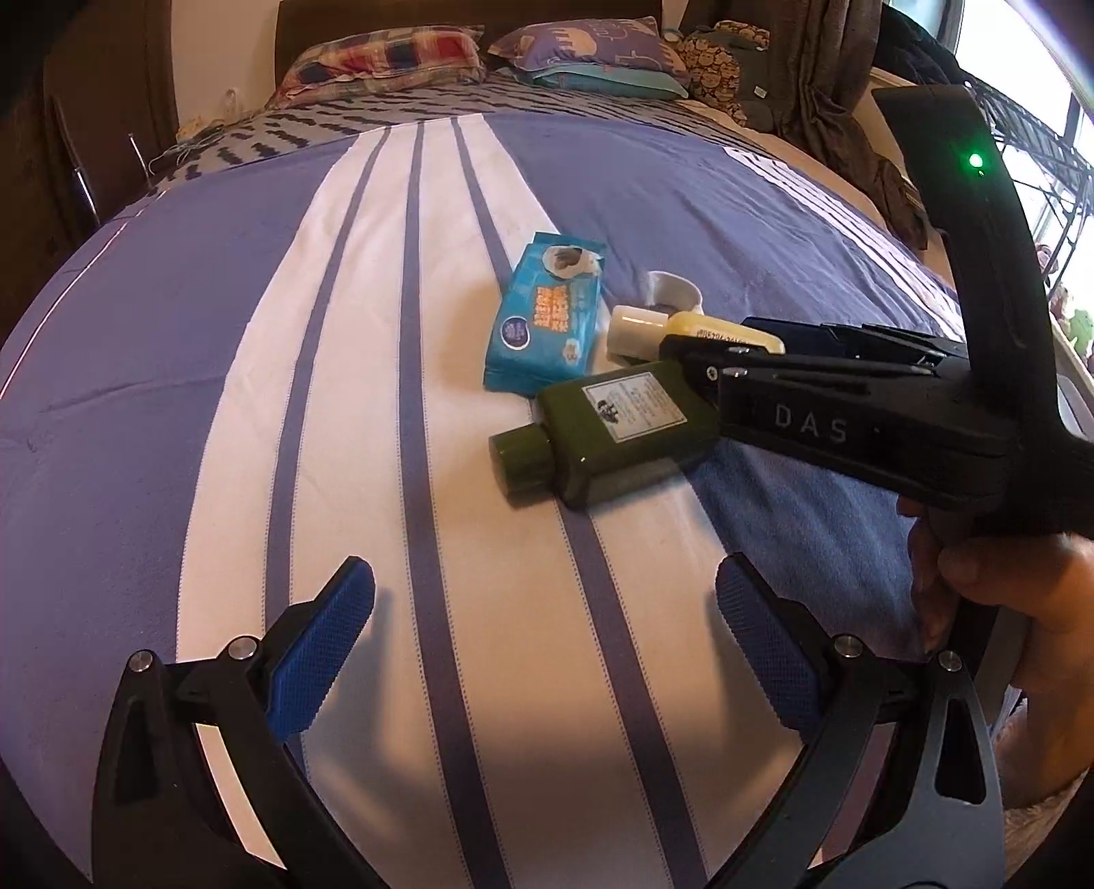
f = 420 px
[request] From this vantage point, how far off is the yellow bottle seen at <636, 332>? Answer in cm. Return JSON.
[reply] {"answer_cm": 17.6}
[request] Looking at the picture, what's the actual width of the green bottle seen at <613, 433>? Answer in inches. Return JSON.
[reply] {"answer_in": 1.6}
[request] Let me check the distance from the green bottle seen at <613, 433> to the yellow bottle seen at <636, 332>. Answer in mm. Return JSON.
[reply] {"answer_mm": 65}
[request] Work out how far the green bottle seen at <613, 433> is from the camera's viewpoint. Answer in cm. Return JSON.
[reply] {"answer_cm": 13.3}
